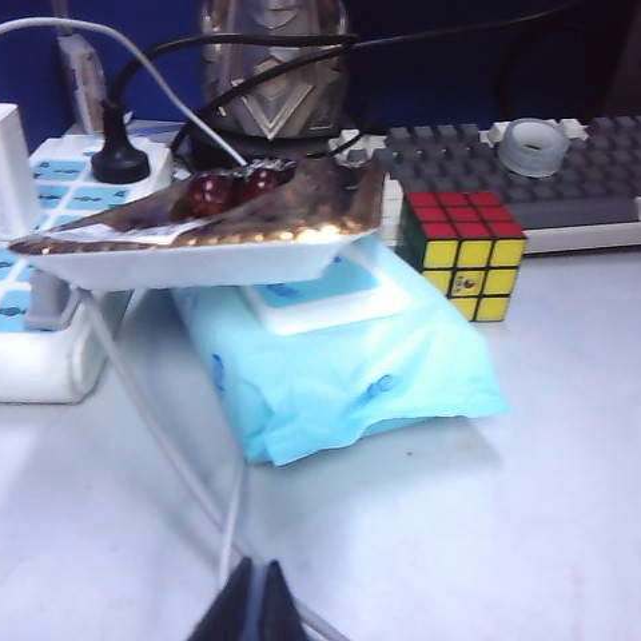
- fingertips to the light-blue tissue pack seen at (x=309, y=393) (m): 0.151
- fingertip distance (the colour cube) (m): 0.251
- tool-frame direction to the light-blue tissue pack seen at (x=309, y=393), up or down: down
